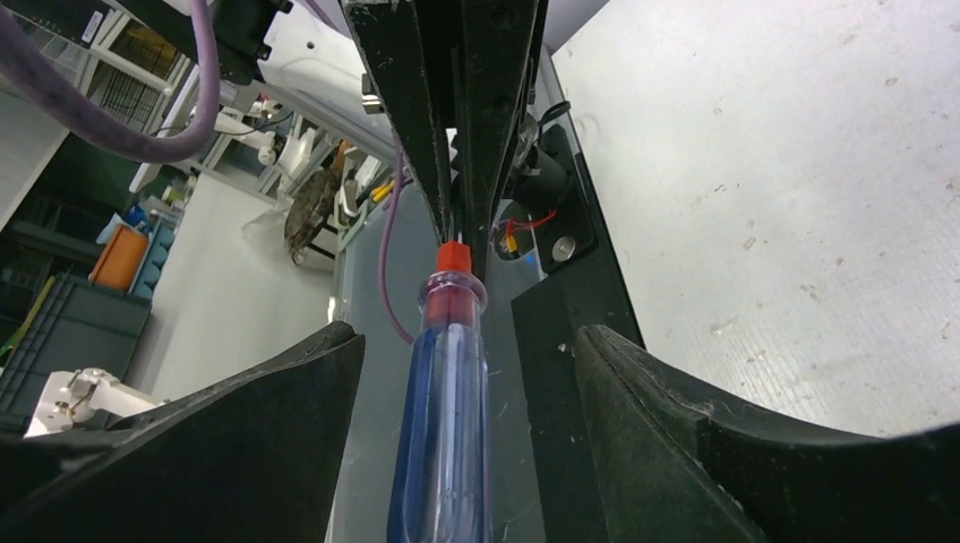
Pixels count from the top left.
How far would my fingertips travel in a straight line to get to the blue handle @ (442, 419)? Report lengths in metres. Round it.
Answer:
0.05 meters
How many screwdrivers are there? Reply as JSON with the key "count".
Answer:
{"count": 1}
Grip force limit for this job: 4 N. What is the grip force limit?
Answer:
4 N
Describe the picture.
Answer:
A wrist camera view shows black gripper fingers around a blue and red screwdriver handle whose top is held by another black gripper, with a cluttered lab behind.
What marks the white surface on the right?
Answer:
Small scattered brownish specks and scuffs
